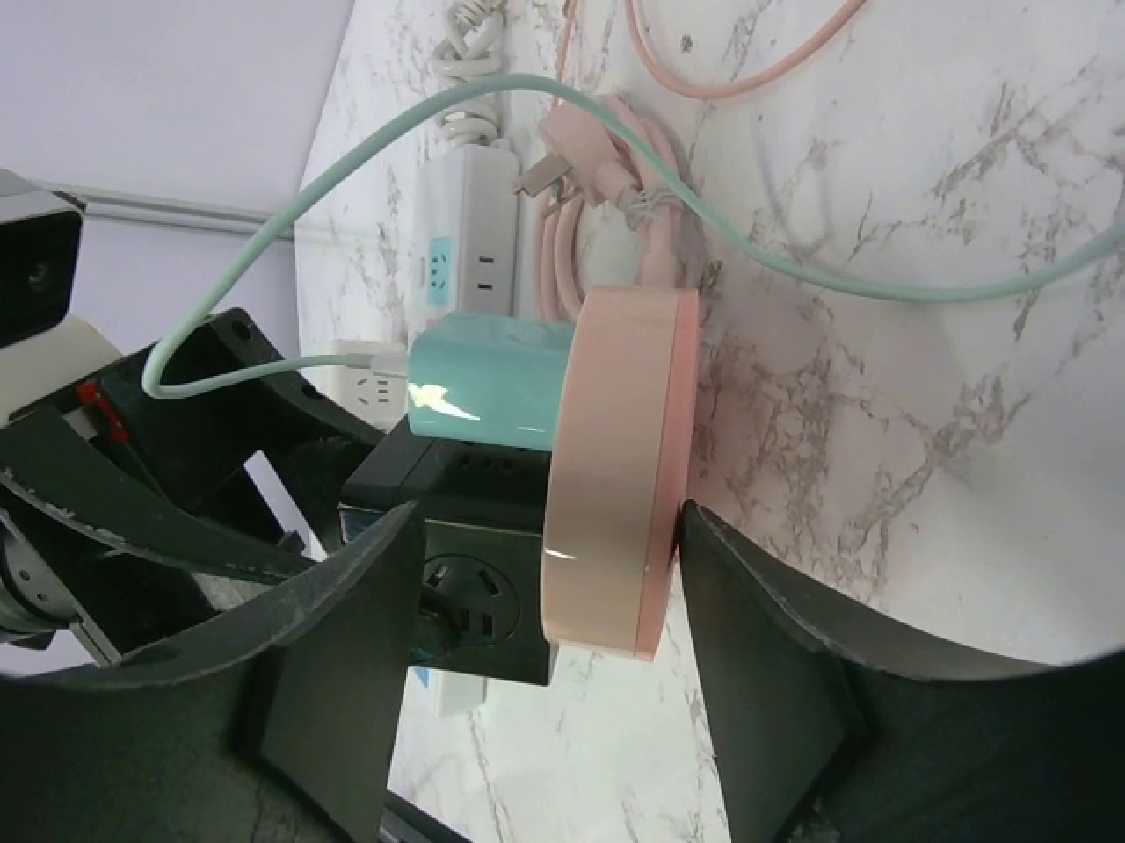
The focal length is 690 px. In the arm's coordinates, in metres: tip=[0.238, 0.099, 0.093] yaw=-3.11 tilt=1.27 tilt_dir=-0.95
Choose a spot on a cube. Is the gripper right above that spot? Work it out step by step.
Cube: at (466, 510)
Going straight down, the gripper lands at: (553, 518)
Error right in the picture ~ -0.032 m
Error up in the picture ~ 0.000 m
Picture right, in the arm's axes = (cos(yaw), sin(yaw)) = (cos(-3.11), sin(-3.11)) = (-1.000, -0.032)
Picture up, in the arm's axes = (-sin(yaw), cos(yaw)) = (0.032, -1.000)
Move = error right * picture right + error up * picture up = -0.032 * (-1.000, -0.032) + 0.000 * (0.032, -1.000) = (0.032, 0.001) m
Goal = tip + move = (0.238, 0.099) + (0.032, 0.001) = (0.270, 0.100) m
Length of the move = sqrt(0.032**2 + 0.001**2) = 0.032 m
Lined up (within 0.02 m)? 0.032 >= 0.02, so no
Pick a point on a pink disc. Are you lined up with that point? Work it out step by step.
Pink disc: at (616, 457)
Going straight down, the gripper lands at: (553, 518)
Error right in the picture ~ 0.011 m
Error up in the picture ~ 0.014 m
Picture right, in the arm's axes = (cos(yaw), sin(yaw)) = (cos(-3.11), sin(-3.11)) = (-1.000, -0.032)
Picture up, in the arm's axes = (-sin(yaw), cos(yaw)) = (0.032, -1.000)
Move = error right * picture right + error up * picture up = 0.011 * (-1.000, -0.032) + 0.014 * (0.032, -1.000) = (-0.011, -0.014) m
Goal = tip + move = (0.238, 0.099) + (-0.011, -0.014) = (0.227, 0.085) m
Length of the move = sqrt((-0.011)**2 + (-0.014)**2) = 0.018 m
Lined up (within 0.02 m)? 0.018 < 0.02, so yes
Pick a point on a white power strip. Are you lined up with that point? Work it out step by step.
White power strip: at (471, 229)
Going straight down, the gripper lands at: (553, 518)
Error right in the picture ~ -0.174 m
Error up in the picture ~ 0.126 m
Picture right, in the arm's axes = (cos(yaw), sin(yaw)) = (cos(-3.11), sin(-3.11)) = (-1.000, -0.032)
Picture up, in the arm's axes = (-sin(yaw), cos(yaw)) = (0.032, -1.000)
Move = error right * picture right + error up * picture up = -0.174 * (-1.000, -0.032) + 0.126 * (0.032, -1.000) = (0.178, -0.120) m
Goal = tip + move = (0.238, 0.099) + (0.178, -0.120) = (0.416, -0.021) m
Length of the move = sqrt(0.178**2 + (-0.120)**2) = 0.215 m
Lined up (within 0.02 m)? 0.215 >= 0.02, so no
